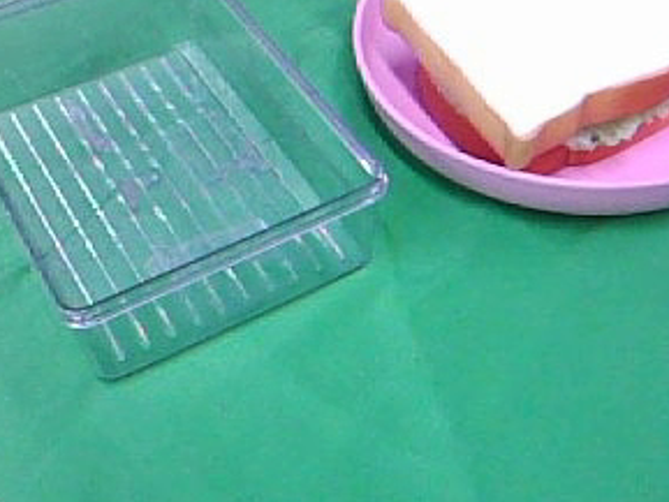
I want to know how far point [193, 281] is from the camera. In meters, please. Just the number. 0.41
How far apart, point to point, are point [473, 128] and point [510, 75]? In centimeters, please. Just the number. 3
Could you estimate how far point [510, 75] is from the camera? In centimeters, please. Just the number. 47
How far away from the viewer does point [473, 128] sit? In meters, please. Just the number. 0.49
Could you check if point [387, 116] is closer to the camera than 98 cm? Yes
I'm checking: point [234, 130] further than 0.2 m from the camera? Yes
